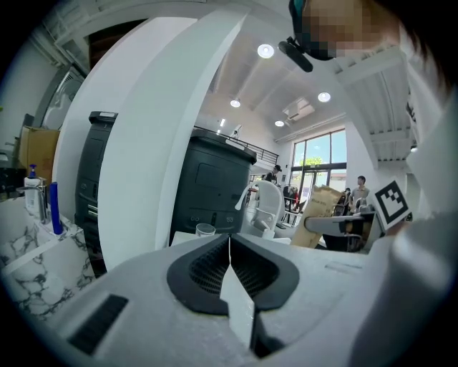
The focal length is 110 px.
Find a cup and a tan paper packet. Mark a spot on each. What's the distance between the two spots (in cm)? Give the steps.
Cup: at (204, 229), depth ≈ 43.1 cm
Tan paper packet: at (323, 199), depth ≈ 17.4 cm
Gap in the image plane ≈ 34.0 cm
Depth gap = 43.1 - 17.4 = 25.7 cm
Straight-line distance = sqrt(gap in the image plane^2 + depth gap^2) = sqrt(34.0^2 + 25.7^2) = 42.6 cm
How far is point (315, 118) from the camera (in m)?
4.113
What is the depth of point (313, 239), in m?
0.162
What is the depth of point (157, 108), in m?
0.241
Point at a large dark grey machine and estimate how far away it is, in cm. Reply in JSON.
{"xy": [217, 165], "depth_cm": 62.5}
